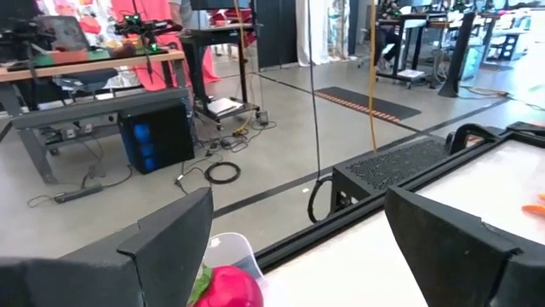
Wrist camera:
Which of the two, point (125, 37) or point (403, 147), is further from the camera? point (125, 37)
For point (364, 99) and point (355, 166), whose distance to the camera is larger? point (364, 99)
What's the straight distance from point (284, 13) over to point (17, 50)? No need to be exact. approximately 406 centimetres
